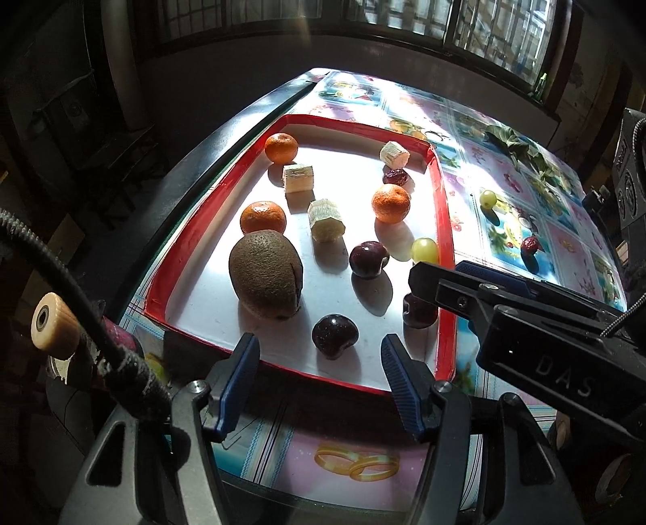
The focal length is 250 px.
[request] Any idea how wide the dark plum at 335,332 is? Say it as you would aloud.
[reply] Twenty-six millimetres
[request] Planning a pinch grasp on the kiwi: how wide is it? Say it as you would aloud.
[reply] Forty-five millimetres
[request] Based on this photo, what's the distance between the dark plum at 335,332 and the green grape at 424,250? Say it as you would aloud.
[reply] One hundred millimetres
